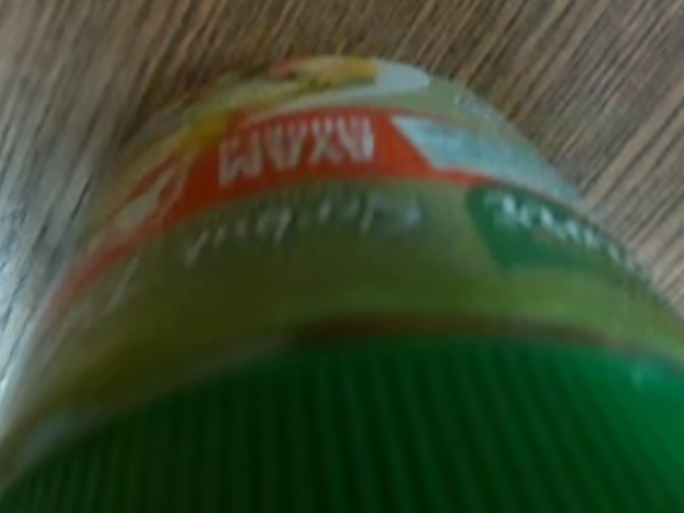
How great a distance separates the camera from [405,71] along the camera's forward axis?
9.9 cm

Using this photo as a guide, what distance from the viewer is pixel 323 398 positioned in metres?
0.051

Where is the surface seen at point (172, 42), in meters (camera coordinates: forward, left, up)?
(0.097, 0.021, 0.026)

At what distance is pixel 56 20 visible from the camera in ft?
0.311

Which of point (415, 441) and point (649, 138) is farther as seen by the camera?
point (649, 138)

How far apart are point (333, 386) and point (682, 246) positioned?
0.084 metres

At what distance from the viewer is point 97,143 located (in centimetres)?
10.2

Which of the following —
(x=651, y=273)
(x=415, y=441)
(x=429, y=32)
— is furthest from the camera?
(x=651, y=273)

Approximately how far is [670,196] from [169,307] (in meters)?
0.081

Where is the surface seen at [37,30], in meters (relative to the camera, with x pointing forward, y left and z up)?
(0.095, 0.037, 0.028)

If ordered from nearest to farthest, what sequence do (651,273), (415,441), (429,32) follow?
(415,441), (429,32), (651,273)

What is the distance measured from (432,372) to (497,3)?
6.1 centimetres

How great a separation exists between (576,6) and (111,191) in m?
0.062

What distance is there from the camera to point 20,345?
116 millimetres

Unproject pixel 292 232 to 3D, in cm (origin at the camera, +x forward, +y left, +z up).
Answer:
(6.5, 0.4, 0.2)

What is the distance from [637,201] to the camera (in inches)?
4.49

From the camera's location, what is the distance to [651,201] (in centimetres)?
11.4

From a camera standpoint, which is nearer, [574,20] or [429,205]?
[429,205]

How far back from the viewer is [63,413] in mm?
59

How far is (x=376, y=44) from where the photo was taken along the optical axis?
10.0cm
